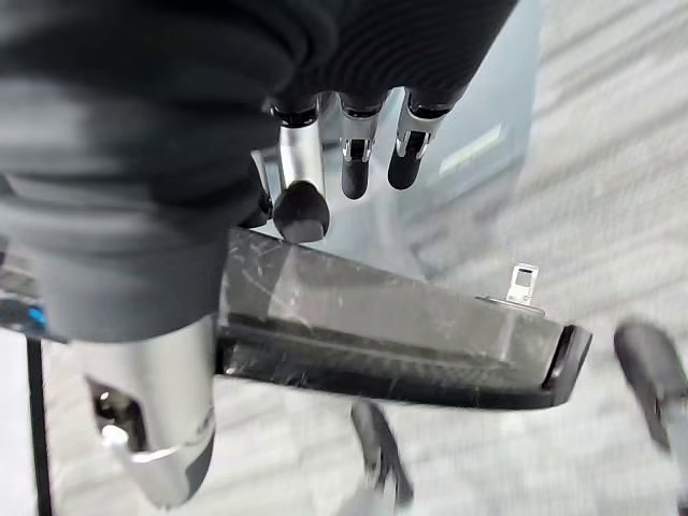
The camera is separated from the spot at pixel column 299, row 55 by 6 cm.
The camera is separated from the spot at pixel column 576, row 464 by 50 cm.
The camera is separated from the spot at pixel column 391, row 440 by 61 cm.
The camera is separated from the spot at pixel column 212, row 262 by 6 cm.
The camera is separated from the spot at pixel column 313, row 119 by 12 cm.
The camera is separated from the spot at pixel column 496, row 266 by 57 cm.
